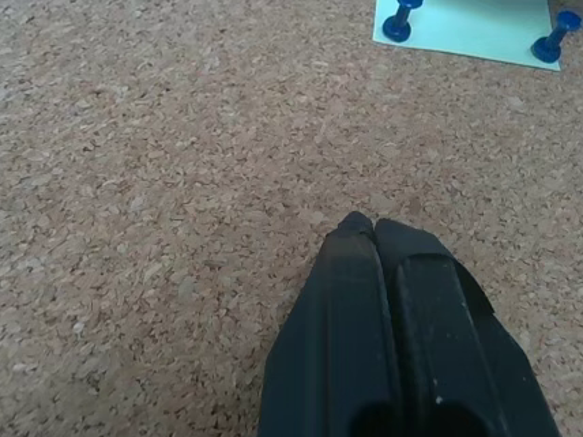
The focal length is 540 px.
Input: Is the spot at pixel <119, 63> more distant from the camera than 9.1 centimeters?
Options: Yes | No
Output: Yes
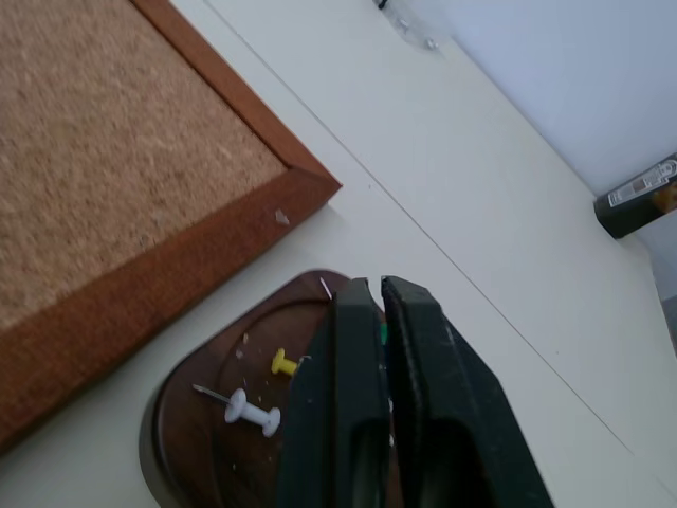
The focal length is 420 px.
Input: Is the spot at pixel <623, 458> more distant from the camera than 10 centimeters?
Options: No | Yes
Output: Yes
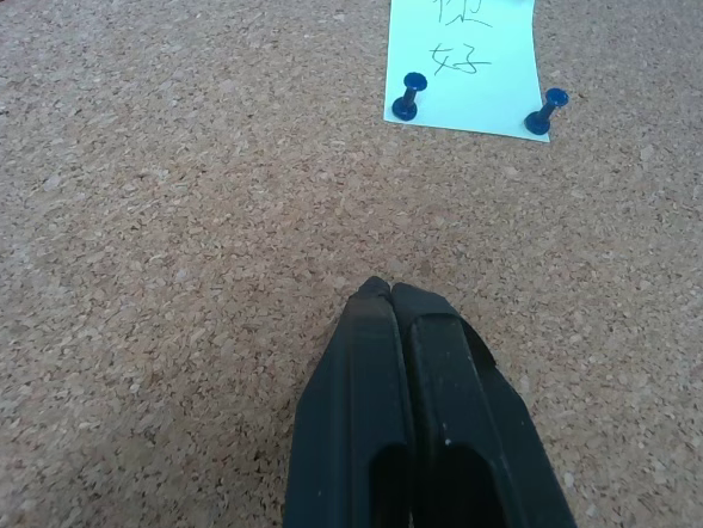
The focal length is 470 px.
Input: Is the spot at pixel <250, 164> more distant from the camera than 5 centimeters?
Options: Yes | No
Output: Yes
